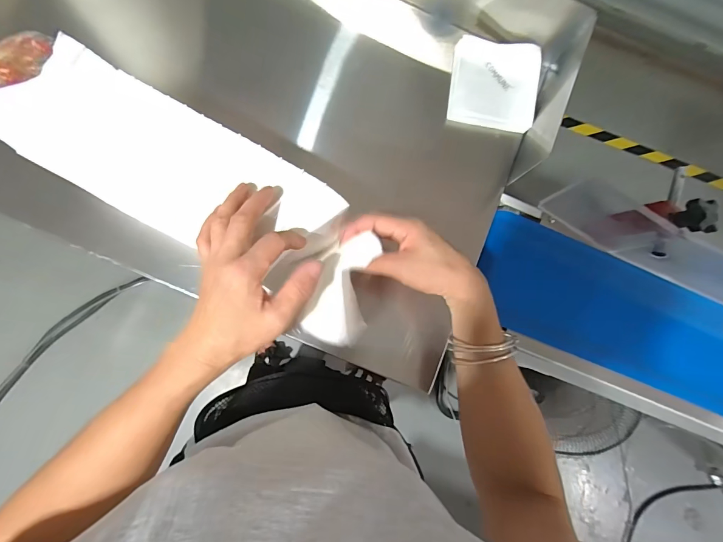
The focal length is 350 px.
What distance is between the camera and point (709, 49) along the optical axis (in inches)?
57.16

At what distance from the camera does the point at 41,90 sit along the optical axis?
1.066 ft

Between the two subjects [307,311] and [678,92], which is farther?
[678,92]

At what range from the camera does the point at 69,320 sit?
1245 mm

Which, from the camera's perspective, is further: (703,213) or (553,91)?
(553,91)

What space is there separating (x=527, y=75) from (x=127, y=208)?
534 mm

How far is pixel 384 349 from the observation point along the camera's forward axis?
56.2 cm

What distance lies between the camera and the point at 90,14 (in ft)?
1.763

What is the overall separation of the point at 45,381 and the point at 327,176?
1.359 meters

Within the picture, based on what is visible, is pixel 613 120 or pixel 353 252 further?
pixel 613 120

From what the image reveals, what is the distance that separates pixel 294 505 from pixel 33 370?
1491mm

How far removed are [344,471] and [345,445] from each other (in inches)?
1.62

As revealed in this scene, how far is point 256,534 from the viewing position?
19.1cm

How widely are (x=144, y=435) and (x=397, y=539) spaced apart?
0.205 meters

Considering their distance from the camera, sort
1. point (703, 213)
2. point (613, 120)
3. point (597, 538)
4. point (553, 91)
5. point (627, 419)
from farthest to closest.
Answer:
point (613, 120) > point (597, 538) > point (627, 419) > point (553, 91) > point (703, 213)

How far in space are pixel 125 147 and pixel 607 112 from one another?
2.127 metres

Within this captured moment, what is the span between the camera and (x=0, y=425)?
1.176 metres

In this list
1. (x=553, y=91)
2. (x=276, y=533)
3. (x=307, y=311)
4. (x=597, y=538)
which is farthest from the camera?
(x=597, y=538)

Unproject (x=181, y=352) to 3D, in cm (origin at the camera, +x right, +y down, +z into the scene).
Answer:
(-14.4, 6.6, 28.4)

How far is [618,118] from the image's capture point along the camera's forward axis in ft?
5.664

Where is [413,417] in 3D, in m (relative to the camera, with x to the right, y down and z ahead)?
(0.174, 0.490, 1.186)

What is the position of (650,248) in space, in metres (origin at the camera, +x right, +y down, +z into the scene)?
(0.378, -0.030, 0.464)

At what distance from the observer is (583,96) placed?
1830mm
